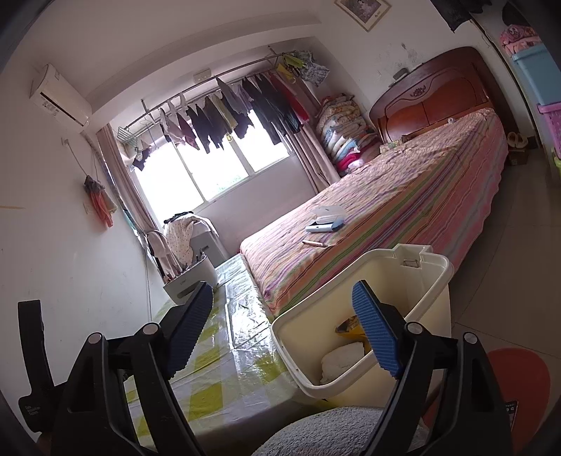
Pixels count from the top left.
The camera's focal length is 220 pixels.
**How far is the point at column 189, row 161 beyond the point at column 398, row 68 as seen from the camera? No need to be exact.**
The point at column 189, row 161 is farther from the camera than the point at column 398, row 68 by 1.2 m.

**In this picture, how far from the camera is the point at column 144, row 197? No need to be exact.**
From where the picture was taken, the point at column 144, row 197 is about 2.4 m away.

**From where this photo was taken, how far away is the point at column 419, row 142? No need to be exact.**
The point at column 419, row 142 is at a depth of 1.3 m.

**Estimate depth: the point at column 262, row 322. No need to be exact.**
From the look of it, the point at column 262, row 322 is 0.3 m from the camera.

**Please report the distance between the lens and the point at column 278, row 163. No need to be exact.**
The estimated depth of the point at column 278, row 163 from the camera is 3.0 m.

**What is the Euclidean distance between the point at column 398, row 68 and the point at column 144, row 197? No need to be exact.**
Between the point at column 398, row 68 and the point at column 144, row 197, the distance is 3.3 m.

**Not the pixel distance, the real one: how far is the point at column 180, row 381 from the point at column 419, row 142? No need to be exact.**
Measured point to point, the point at column 180, row 381 and the point at column 419, row 142 are 1.8 m apart.

